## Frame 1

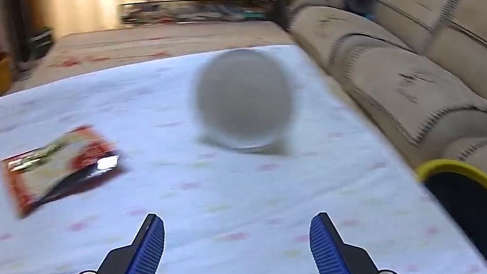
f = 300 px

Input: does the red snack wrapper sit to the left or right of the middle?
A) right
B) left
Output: B) left
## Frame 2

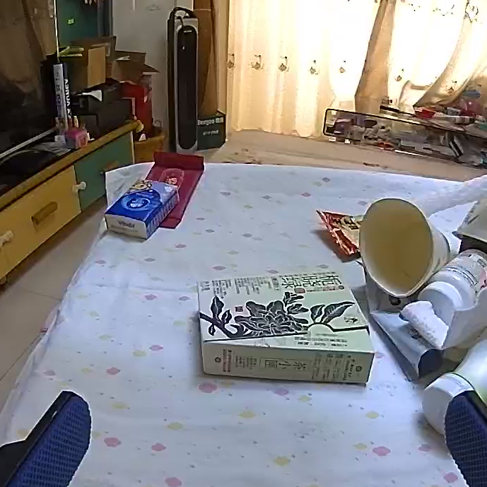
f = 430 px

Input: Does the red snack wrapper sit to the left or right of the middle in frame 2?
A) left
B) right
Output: B) right
